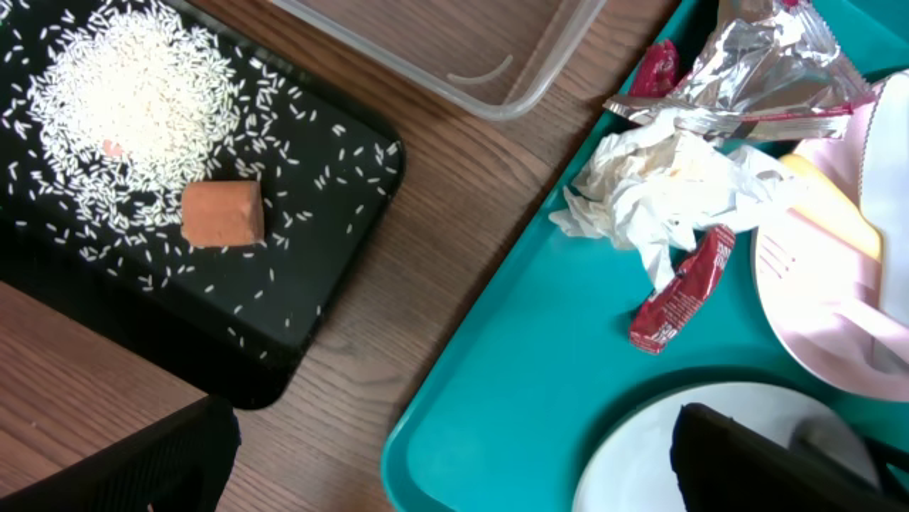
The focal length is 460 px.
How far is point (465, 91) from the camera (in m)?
0.27
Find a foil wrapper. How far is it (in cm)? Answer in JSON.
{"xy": [774, 86], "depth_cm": 22.4}
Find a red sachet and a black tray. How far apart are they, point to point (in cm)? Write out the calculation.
Red sachet: pixel (671, 306), depth ≈ 26.5 cm
Black tray: pixel (175, 324), depth ≈ 29.5 cm
Difference across the image ≈ 30.5 cm
Depth difference = 29.5 - 26.5 = 3.0 cm
Total distance = √(difference across the image² + depth difference²) = √(30.5² + 3.0²) = 30.6 cm
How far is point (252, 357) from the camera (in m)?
0.30
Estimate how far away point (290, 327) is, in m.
0.30
